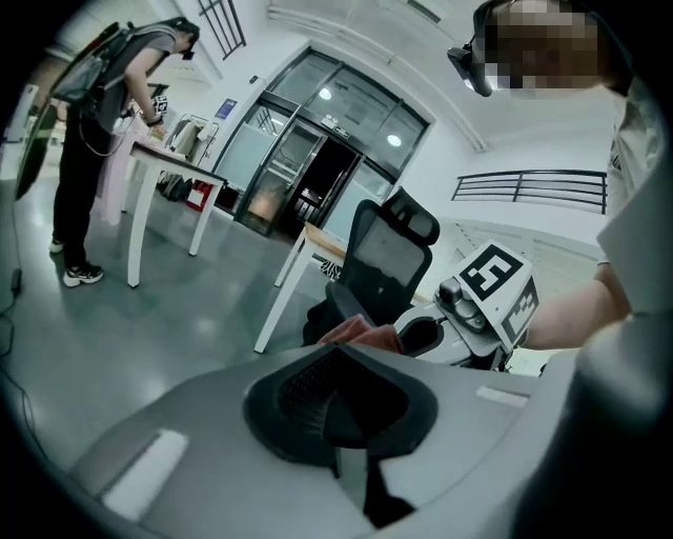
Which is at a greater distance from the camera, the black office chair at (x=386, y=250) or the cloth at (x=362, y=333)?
The black office chair.

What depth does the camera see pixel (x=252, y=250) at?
209.4 cm.

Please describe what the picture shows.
A fisheye view of a bright indoor room shows two people wearing head-mounted devices, along with tables, a mesh-backed office chair, glass doors and a hand-held device bearing black-and-white square markers.

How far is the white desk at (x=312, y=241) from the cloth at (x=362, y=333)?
54.8 cm.

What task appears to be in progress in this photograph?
Handling a cloth with hand-held grippers

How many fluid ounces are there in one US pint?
16 fluid ounces

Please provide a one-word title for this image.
Workspace

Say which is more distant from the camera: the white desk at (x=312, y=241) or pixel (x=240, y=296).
Pixel (x=240, y=296).

